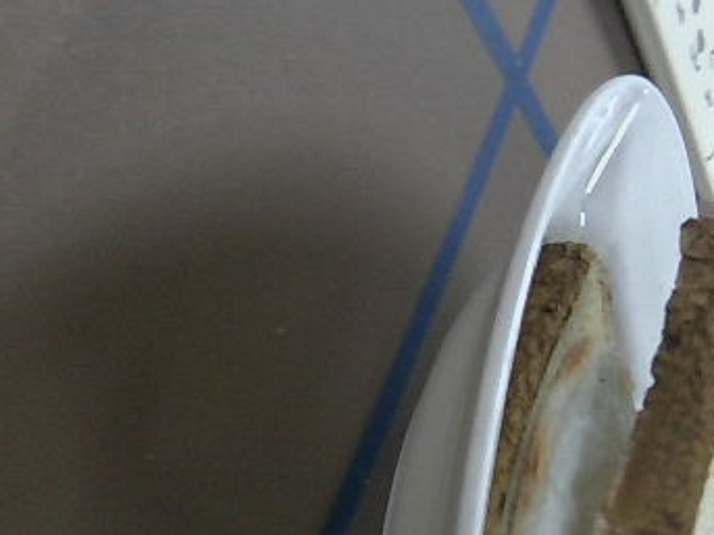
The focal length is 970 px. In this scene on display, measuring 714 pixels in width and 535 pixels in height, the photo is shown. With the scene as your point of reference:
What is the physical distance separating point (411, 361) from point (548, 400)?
3.00 inches

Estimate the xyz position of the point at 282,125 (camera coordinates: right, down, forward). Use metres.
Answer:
(-0.016, -0.031, 0.214)

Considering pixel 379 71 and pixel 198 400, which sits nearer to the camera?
pixel 198 400

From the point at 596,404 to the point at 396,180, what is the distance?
0.082 m

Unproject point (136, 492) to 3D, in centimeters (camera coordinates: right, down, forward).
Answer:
(-4.3, 4.4, 18.8)

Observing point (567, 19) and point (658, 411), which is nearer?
point (658, 411)

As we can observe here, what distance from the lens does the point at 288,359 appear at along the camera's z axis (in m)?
0.220

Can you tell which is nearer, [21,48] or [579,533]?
[21,48]

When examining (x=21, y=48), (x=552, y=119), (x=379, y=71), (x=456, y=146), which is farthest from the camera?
(x=552, y=119)

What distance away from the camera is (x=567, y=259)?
196 mm

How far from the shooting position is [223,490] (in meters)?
0.207

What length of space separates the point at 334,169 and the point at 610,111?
0.064 metres

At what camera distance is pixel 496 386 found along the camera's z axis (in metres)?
0.151

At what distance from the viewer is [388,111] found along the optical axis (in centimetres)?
24.6

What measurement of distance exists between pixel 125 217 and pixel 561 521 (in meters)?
0.101

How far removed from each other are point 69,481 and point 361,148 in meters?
0.106

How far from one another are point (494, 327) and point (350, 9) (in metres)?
0.105

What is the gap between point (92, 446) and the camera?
18.0 cm

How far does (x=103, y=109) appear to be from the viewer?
175mm

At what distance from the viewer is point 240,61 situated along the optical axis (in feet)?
0.663

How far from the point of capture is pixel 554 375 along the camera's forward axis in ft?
0.622

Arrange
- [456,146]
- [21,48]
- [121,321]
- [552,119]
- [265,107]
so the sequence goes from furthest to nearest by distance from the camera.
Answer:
[552,119] → [456,146] → [265,107] → [121,321] → [21,48]

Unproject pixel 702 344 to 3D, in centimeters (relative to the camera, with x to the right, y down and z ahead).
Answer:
(6.5, 1.4, 18.1)
